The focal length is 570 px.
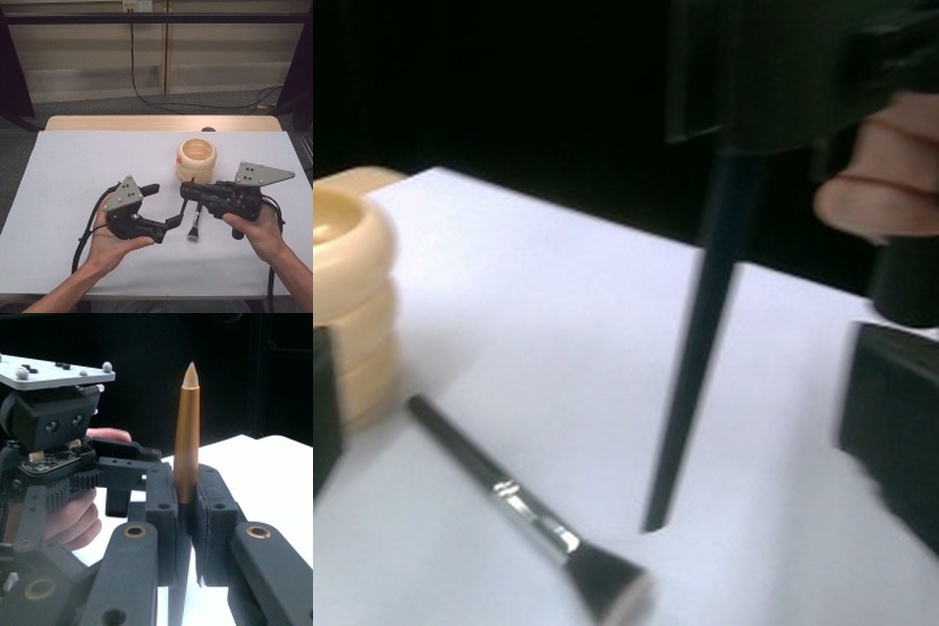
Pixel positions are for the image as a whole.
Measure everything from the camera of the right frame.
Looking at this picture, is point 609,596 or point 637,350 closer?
point 609,596

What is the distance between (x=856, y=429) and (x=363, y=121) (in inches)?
58.84

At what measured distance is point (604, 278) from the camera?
1.460 feet

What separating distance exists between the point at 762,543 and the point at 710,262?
19.5cm

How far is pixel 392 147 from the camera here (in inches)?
52.62

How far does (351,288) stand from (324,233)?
6.3 centimetres

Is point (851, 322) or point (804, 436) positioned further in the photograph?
point (851, 322)

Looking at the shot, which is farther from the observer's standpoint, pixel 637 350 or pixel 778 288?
pixel 778 288

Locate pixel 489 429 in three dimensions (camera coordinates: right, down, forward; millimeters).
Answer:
(-71, 60, 285)

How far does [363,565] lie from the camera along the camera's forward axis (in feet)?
0.686

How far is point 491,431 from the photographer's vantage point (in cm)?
28.3

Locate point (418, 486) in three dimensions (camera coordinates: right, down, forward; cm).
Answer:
(-9.4, 7.9, 24.6)

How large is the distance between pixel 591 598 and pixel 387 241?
0.570 ft

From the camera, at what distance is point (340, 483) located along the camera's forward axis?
9.33 inches

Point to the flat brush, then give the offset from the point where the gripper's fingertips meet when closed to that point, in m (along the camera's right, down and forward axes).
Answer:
[530,515], offset (-0.032, 0.078, 0.123)

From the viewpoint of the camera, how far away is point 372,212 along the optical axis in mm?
253

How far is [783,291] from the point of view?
476 mm

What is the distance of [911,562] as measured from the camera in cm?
27.2
